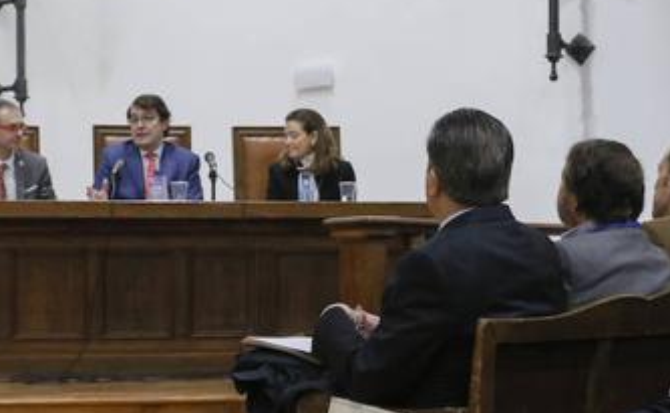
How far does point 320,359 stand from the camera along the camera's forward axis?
127 inches

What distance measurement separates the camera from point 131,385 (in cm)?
568

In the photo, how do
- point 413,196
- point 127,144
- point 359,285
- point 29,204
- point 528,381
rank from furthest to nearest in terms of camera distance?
1. point 413,196
2. point 127,144
3. point 29,204
4. point 359,285
5. point 528,381

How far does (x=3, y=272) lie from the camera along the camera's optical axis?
5.88 meters

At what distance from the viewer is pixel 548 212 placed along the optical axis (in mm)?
7811

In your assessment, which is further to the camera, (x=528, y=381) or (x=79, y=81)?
(x=79, y=81)

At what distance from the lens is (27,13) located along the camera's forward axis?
357 inches

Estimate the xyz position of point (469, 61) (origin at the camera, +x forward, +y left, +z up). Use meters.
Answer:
(8.11, -0.77, 0.83)

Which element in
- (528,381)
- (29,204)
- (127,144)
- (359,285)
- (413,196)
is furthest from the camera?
(413,196)

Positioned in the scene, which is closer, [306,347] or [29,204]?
[306,347]

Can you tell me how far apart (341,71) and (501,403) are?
583 centimetres

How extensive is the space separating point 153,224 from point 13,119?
3.17 ft

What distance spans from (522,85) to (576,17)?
0.49 meters

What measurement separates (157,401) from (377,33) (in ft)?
12.9

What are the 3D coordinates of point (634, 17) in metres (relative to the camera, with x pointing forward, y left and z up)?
(7.38, -1.54, 0.98)

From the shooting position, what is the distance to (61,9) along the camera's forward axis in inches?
364

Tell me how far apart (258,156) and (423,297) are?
4501mm

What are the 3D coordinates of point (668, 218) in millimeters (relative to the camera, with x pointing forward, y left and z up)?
(3728, -870, -32)

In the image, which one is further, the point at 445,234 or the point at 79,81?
the point at 79,81

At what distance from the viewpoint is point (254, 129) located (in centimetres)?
738

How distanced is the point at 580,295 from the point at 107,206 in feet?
9.71

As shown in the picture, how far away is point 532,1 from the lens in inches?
309

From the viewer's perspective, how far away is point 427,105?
27.2ft
